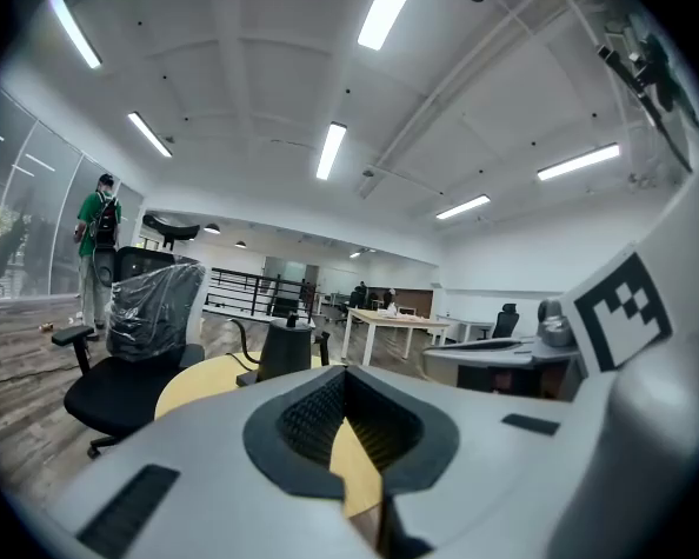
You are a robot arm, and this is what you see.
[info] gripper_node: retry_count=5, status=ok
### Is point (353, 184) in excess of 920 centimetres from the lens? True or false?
false

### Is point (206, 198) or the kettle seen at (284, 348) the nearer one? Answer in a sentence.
The nearer one is the kettle seen at (284, 348).

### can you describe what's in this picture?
it's a wide fisheye view from a gripper in a bright office, with a dark gooseneck kettle on a round yellow table, a black office chair partly wrapped in plastic, desks further back and a person in a green shirt standing by the windows.

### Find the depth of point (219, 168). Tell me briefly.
320 centimetres, roughly.

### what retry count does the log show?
the log shows a retry count of 5.

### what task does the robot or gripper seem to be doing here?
it looks like the gripper is near a dark kettle on the table, maybe about to pick it up, though the photo alone doesn't make that certain.

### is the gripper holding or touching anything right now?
nothing that i can see

